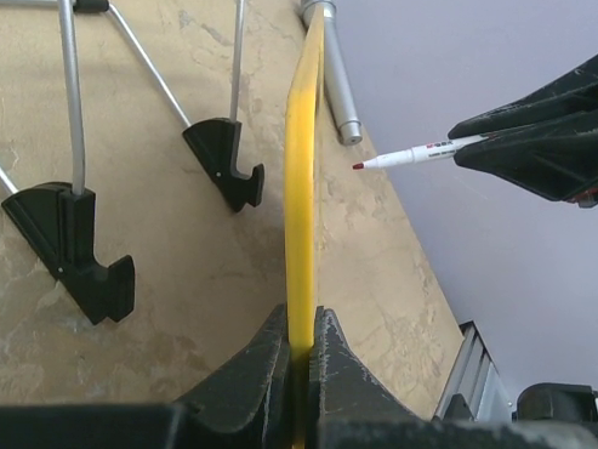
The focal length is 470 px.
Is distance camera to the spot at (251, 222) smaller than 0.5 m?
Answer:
yes
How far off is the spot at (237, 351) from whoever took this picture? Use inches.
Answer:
12.1
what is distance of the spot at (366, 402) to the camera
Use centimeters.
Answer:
8.3
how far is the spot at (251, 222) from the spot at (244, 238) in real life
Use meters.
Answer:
0.020
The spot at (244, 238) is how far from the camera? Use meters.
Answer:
0.364
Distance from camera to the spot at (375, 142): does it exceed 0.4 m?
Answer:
yes
